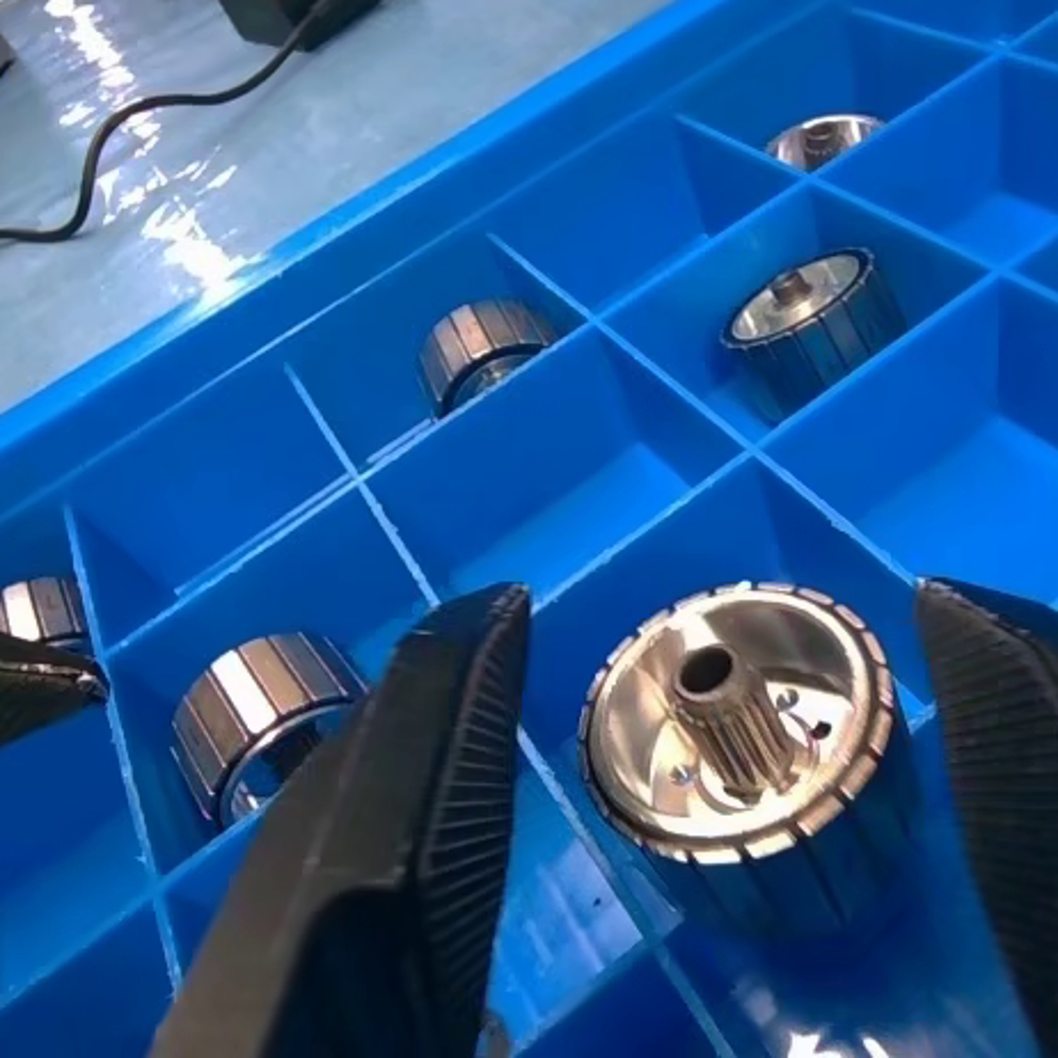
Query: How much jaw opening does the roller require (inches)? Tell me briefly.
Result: It measures about 1.5 in.
